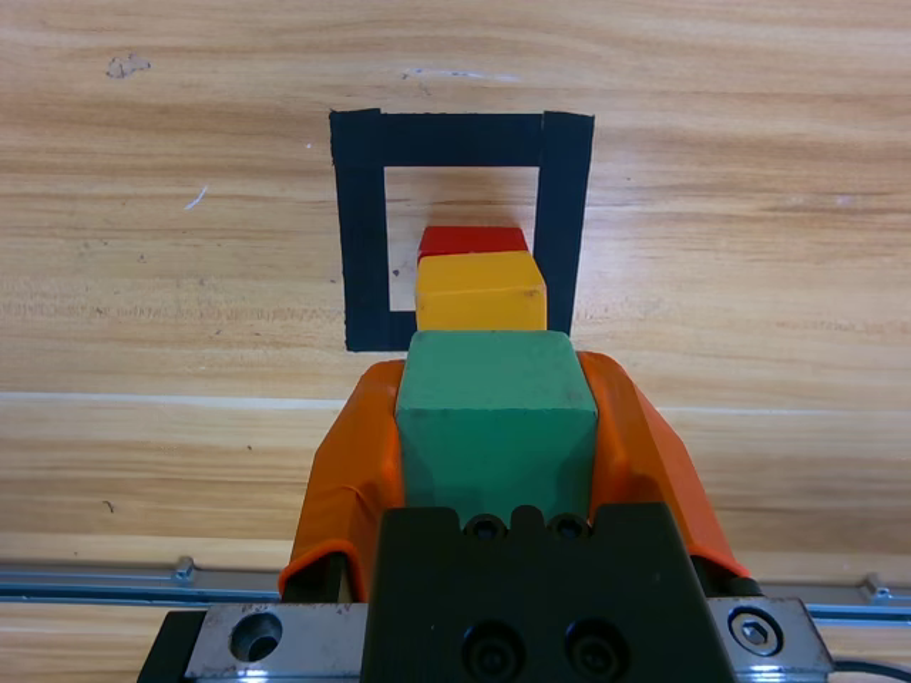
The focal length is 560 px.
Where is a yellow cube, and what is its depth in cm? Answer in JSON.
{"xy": [494, 290], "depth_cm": 16.9}
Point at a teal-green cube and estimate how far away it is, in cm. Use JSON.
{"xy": [494, 411], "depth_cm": 11.0}
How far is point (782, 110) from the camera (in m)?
0.213
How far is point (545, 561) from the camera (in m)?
0.070
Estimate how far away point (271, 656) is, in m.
0.071
